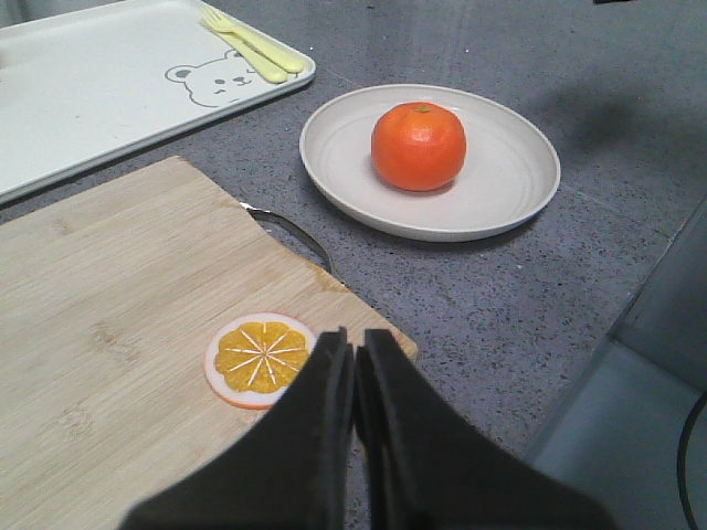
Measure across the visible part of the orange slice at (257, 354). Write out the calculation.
Physical size ≈ 5.6 cm
Opposite edges: (223, 399), (286, 316)
Size in pixels = √((286 − 223)² + (399 − 316)²) = 104 px
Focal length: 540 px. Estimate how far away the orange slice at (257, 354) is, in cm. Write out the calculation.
Depth = focal length × physical size / size in pixels = 540 × 5.6 / 104 = 29.1 cm
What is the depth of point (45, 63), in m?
0.526
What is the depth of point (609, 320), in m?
0.338
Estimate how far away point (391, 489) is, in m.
0.075
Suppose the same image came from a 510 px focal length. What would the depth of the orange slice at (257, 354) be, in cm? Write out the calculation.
Depth = focal length × physical size / size in pixels = 510 × 5.6 / 104 = 27.5 cm
